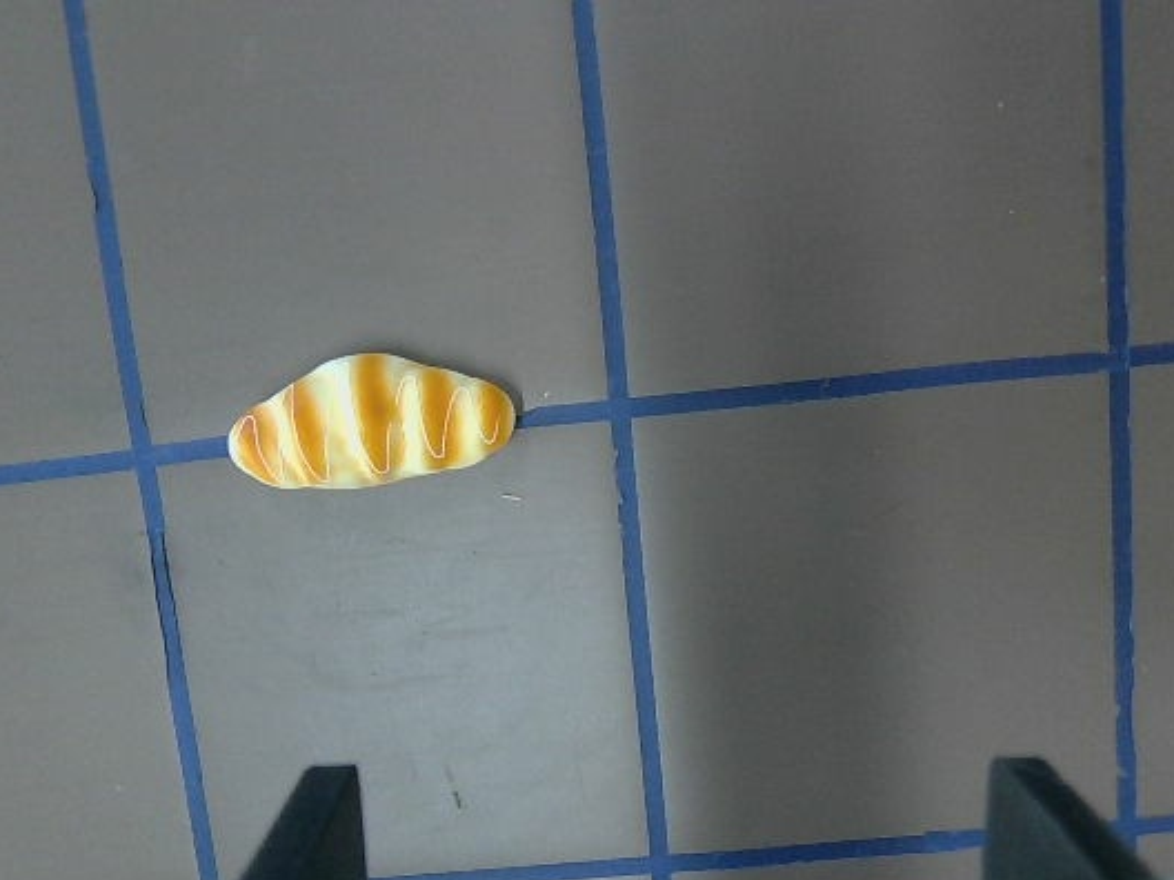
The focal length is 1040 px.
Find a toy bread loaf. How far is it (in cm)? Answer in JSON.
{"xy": [376, 425], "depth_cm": 48.1}
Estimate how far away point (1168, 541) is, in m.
0.51
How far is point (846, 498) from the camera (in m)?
0.51
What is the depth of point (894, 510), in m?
0.51
